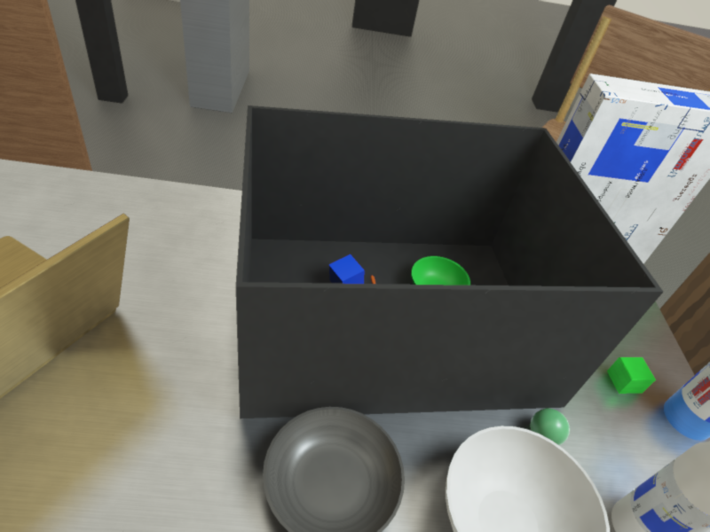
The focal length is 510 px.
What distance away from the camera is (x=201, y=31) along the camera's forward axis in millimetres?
2165

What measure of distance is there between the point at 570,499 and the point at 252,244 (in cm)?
52.4

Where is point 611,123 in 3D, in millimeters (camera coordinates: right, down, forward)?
(324, -180, 639)

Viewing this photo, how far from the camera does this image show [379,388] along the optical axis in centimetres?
55.3

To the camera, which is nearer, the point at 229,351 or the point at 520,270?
the point at 229,351

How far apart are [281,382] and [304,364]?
1.51 inches

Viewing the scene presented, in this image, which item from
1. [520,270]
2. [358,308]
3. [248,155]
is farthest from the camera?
[520,270]

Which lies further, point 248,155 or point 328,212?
point 328,212

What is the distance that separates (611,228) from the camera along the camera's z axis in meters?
0.551

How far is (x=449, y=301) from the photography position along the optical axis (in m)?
0.457

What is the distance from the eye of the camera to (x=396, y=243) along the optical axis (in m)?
0.809

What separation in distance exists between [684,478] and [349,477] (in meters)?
0.313

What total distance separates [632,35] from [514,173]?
120.4 cm

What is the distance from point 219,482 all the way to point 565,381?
0.401 m

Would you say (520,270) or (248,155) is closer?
(248,155)

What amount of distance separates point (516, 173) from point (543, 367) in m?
0.304

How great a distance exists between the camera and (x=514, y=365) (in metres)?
0.551

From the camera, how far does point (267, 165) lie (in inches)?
26.68

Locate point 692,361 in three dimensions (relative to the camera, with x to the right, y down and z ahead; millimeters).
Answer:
(634, 179, 948)

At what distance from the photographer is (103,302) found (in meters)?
0.591

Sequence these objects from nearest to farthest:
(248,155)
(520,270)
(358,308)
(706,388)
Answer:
(358,308) → (248,155) → (706,388) → (520,270)

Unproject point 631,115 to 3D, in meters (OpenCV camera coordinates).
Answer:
(0.345, -0.188, 0.631)

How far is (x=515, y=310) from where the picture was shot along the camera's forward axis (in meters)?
0.479
